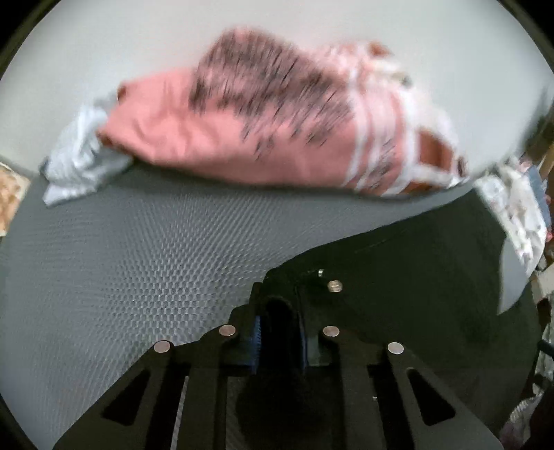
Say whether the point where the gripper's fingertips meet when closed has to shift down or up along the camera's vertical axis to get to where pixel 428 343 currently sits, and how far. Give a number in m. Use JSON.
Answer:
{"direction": "down", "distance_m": 0.056}

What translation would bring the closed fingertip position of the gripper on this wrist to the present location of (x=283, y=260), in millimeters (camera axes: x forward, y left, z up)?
(55, -6, 11)

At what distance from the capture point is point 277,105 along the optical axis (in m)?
0.176

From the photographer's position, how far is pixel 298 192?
0.238 meters

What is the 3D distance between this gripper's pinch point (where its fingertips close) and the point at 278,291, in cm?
1.3

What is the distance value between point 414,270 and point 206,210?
0.689 feet

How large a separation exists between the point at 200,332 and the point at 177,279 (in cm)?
4.7

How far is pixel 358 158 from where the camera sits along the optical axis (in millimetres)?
204

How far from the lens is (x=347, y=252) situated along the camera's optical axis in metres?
0.171

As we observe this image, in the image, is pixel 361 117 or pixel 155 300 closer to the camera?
pixel 155 300

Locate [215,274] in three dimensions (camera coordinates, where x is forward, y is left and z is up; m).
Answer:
(0.166, 0.050, -0.033)

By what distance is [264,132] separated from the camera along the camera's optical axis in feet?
0.572

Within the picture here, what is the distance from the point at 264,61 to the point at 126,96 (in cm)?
15.7

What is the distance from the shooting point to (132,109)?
0.154m

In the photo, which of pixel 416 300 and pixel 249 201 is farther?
pixel 249 201

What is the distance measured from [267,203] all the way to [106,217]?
175mm

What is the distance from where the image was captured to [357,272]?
15.9cm

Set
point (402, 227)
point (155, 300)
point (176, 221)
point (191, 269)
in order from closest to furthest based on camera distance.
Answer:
point (155, 300)
point (191, 269)
point (176, 221)
point (402, 227)

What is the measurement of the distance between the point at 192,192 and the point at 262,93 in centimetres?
12.4

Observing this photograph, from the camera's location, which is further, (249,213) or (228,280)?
(249,213)

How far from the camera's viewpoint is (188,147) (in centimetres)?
17.2

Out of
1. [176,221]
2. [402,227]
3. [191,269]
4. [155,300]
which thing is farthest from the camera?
[402,227]

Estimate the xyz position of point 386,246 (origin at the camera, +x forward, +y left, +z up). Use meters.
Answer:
(0.185, -0.104, -0.013)

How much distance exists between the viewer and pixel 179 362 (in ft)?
0.202

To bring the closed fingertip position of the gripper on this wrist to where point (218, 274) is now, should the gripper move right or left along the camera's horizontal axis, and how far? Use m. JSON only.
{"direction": "left", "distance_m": 0.047}

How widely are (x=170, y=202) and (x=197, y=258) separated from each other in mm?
73

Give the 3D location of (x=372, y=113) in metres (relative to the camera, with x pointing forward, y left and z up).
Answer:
(0.185, -0.102, 0.128)
